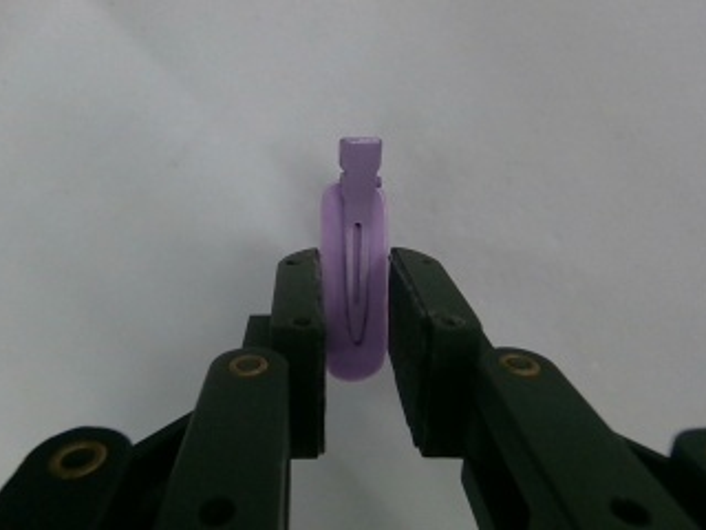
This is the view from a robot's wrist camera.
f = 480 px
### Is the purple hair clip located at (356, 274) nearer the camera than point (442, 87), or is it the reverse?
I'd say the purple hair clip located at (356, 274).

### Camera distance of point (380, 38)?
The depth is 13.1 centimeters.

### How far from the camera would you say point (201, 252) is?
Its depth is about 12.7 centimeters.

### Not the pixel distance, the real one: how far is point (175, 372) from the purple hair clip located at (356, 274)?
Around 6.4 centimeters, point to point.

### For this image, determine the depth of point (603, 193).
13.1 centimeters or so.

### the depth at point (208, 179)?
About 12.8 centimeters from the camera.

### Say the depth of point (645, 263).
Its depth is about 13.1 centimeters.

